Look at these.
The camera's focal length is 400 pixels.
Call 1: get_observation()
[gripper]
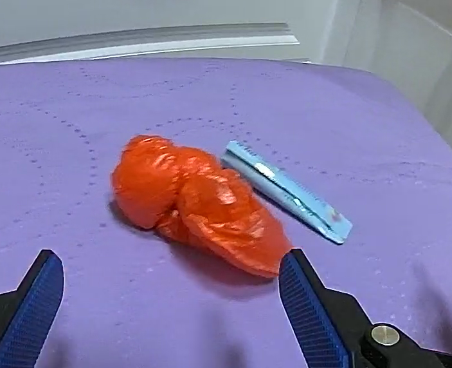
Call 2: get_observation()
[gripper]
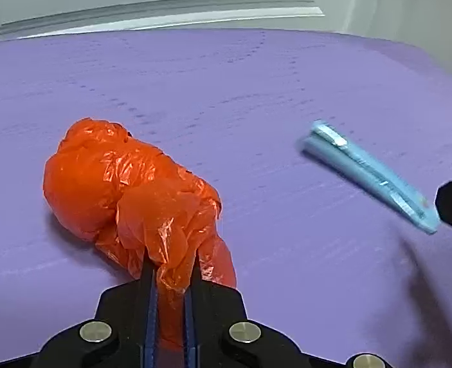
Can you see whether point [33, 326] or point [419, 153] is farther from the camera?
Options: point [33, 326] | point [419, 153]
point [419, 153]
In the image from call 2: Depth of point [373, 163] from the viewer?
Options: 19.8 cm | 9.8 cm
19.8 cm
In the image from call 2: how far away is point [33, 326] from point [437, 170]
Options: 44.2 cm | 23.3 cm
23.3 cm
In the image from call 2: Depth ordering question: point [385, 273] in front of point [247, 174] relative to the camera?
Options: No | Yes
Yes
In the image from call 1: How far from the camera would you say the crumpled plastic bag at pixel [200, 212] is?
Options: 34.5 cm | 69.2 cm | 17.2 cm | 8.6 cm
17.2 cm
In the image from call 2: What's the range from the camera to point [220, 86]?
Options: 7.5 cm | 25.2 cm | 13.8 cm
25.2 cm
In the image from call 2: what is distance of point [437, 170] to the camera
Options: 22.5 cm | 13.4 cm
22.5 cm
